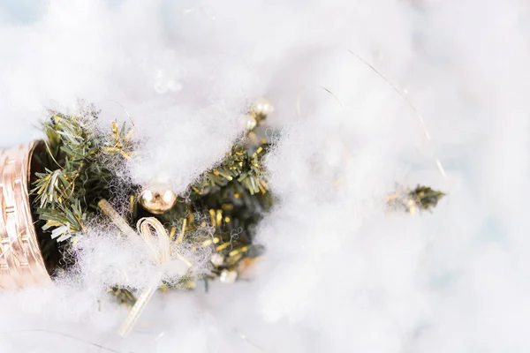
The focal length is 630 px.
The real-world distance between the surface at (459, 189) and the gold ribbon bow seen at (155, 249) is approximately 7 inches.
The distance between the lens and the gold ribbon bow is 11 inches.
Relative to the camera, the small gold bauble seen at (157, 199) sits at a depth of 11 inches.
